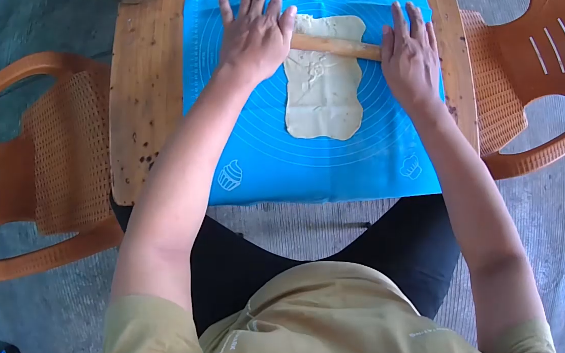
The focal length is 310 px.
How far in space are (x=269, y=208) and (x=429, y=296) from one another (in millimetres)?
677

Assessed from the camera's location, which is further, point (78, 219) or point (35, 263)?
point (78, 219)

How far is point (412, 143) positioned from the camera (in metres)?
0.45

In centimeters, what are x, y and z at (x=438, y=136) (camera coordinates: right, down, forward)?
(19.8, -5.6, 36.4)

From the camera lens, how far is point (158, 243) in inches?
11.60

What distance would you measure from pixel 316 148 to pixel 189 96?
0.20 meters

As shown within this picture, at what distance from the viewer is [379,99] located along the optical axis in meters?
0.44

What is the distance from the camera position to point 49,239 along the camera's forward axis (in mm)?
1021

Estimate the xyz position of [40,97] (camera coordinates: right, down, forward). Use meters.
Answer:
(-0.729, -0.267, 0.719)

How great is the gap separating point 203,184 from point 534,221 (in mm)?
1427

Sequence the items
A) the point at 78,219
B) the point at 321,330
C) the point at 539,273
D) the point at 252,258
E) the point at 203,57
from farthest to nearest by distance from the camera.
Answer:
1. the point at 539,273
2. the point at 78,219
3. the point at 252,258
4. the point at 203,57
5. the point at 321,330

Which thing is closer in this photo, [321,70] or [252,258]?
[321,70]

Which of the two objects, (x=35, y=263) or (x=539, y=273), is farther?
(x=539, y=273)

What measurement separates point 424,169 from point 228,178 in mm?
294

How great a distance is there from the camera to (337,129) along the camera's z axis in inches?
17.17

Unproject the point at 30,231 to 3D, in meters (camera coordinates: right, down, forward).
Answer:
(-1.115, 0.198, 1.028)

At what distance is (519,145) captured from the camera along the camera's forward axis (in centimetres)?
107.2

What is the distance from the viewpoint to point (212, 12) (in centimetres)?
42.6

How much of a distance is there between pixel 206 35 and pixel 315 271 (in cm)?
38.1

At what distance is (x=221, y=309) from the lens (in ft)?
1.80

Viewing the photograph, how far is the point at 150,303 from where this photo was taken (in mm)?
256

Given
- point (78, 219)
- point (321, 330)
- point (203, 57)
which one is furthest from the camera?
point (78, 219)

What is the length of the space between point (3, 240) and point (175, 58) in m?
1.30
